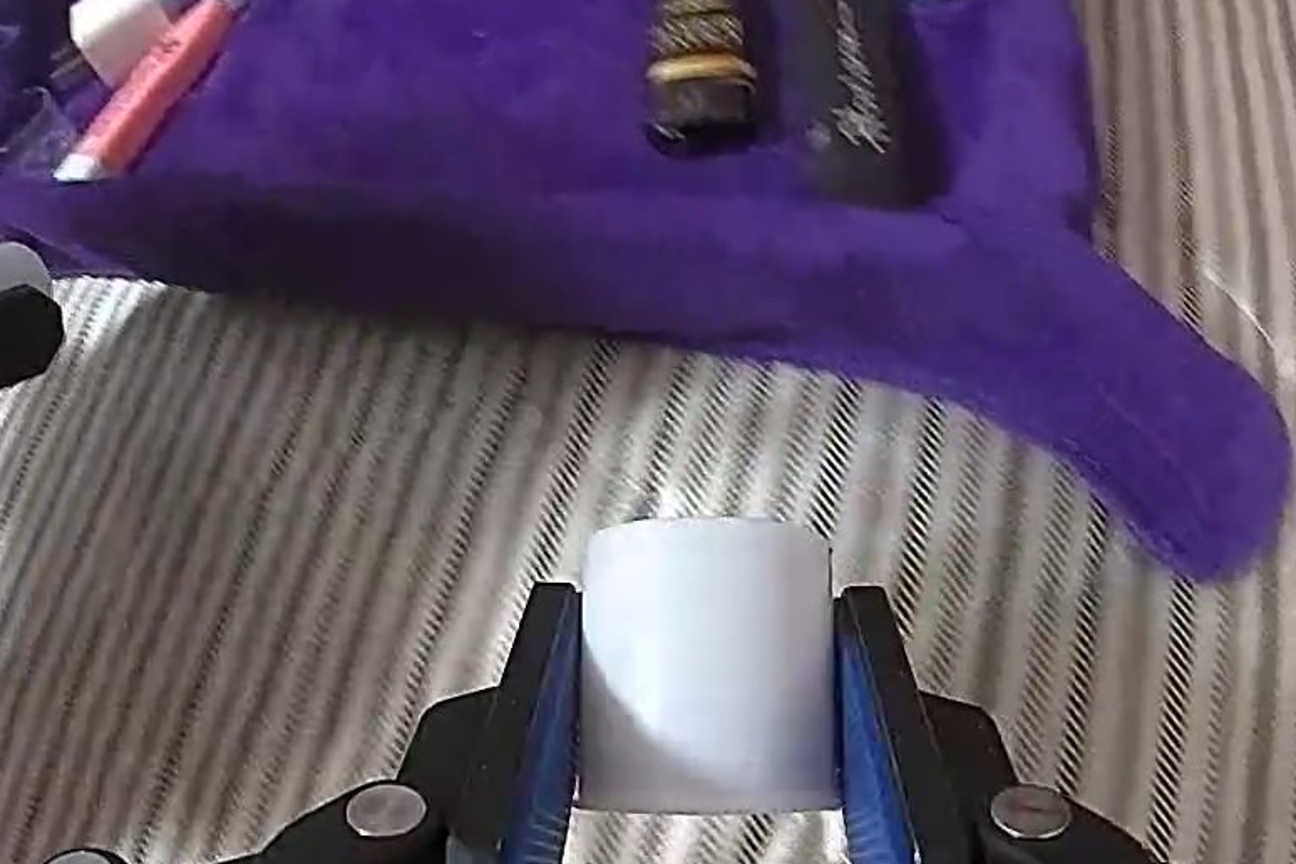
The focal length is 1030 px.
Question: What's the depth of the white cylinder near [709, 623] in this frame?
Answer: Around 0.103m.

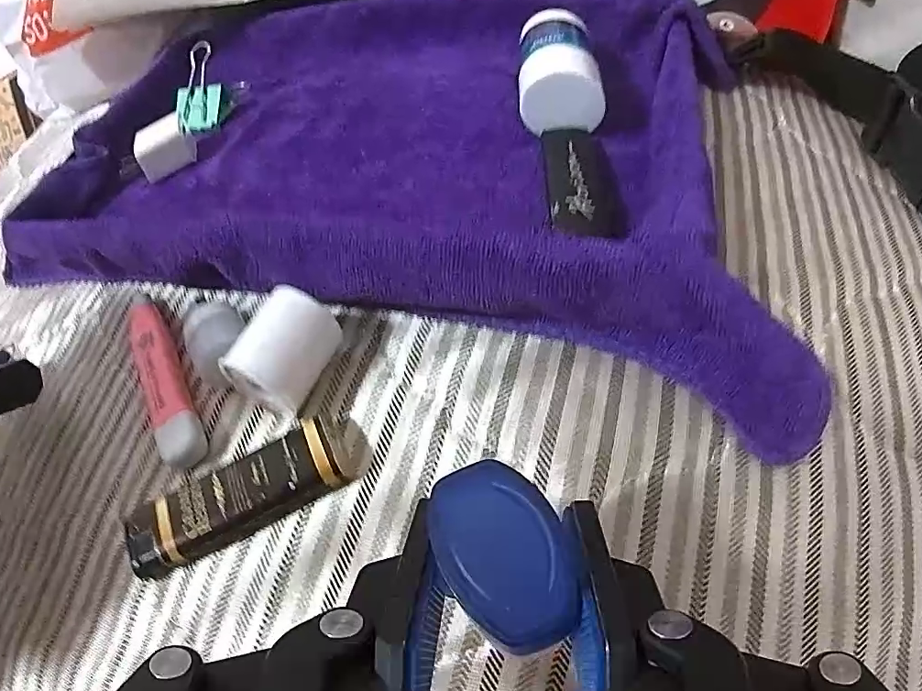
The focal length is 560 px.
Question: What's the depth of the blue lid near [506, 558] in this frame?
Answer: Around 0.093m.

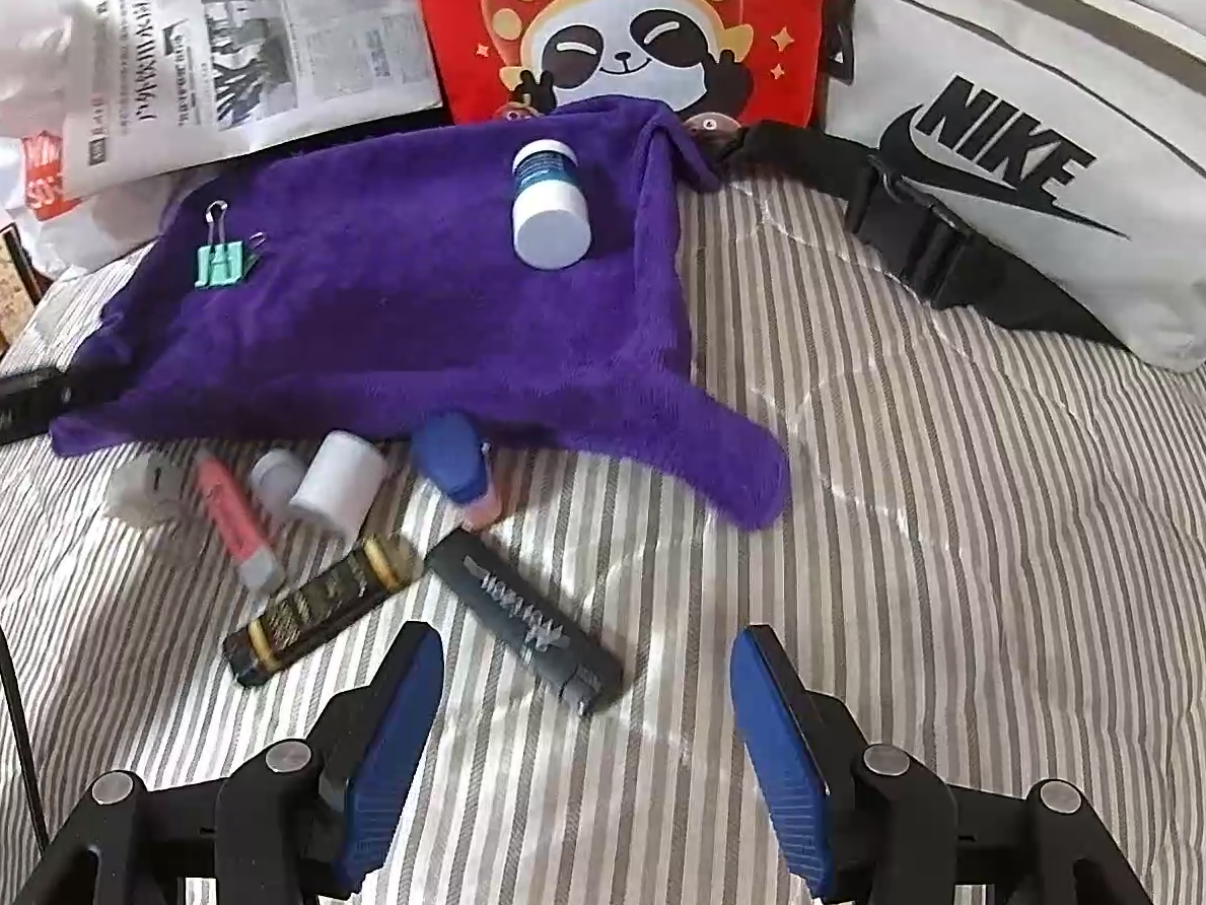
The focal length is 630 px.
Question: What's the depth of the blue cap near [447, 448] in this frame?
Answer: Around 0.204m.

